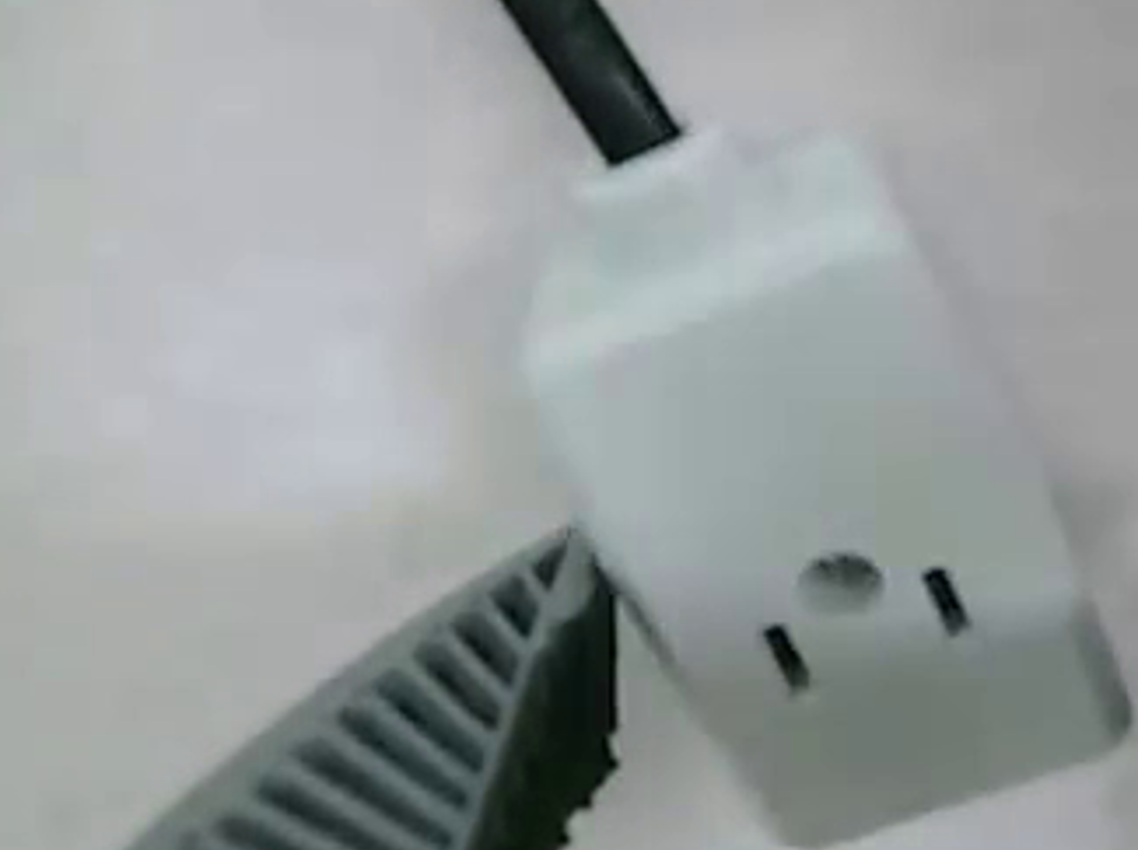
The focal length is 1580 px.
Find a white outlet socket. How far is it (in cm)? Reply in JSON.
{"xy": [817, 484], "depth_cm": 11.1}
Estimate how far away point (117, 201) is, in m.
0.117
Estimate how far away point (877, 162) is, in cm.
11.6
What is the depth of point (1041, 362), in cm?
12.4
